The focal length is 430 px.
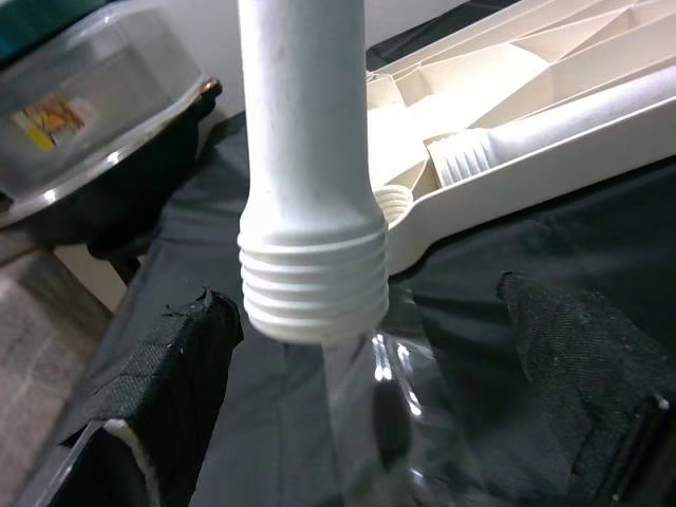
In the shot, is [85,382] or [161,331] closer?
[161,331]

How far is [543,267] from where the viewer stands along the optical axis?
22.7cm

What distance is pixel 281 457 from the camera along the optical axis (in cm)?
20.6

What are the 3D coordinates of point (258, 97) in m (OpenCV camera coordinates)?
(-0.019, -0.037, 0.103)

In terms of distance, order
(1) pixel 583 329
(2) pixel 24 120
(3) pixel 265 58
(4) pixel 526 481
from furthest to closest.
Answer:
(2) pixel 24 120
(4) pixel 526 481
(3) pixel 265 58
(1) pixel 583 329

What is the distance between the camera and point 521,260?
0.237 m

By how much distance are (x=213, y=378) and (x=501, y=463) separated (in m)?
0.129

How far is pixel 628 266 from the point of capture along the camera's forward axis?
8.02 inches

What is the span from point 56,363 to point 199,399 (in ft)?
2.399

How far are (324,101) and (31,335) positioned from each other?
732mm

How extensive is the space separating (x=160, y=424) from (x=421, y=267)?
21.4 cm

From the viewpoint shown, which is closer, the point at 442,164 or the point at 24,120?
the point at 442,164

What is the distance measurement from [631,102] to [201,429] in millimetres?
281

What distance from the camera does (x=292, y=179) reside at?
0.345 feet

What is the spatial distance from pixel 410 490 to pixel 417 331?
3.18 inches

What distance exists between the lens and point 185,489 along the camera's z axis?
0.075m

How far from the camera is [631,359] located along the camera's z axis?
0.210 ft

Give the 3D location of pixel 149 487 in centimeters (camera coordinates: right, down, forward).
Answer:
(-2.9, 3.6, 6.6)

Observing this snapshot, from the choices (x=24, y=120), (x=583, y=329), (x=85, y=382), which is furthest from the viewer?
(x=24, y=120)

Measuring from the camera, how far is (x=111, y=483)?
0.060m

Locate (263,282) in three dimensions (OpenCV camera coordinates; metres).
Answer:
(-0.019, 0.008, 0.111)

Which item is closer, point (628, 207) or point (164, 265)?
point (628, 207)

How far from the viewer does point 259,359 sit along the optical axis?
265mm
